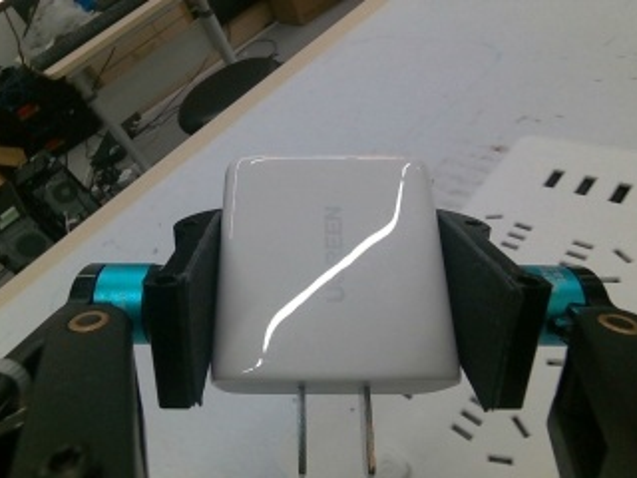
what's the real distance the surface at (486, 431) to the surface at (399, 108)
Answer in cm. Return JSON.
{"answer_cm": 27.1}
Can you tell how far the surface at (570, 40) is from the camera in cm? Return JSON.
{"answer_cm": 34.3}
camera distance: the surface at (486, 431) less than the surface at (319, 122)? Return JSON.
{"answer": true}
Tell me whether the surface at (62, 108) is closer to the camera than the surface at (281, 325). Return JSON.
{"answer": false}
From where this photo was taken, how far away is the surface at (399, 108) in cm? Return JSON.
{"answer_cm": 36.3}
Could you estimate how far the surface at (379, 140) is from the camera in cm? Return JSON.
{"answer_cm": 34.2}
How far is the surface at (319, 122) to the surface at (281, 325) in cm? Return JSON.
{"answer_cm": 33.1}
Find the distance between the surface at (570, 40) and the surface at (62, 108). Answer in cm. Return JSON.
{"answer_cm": 271.9}
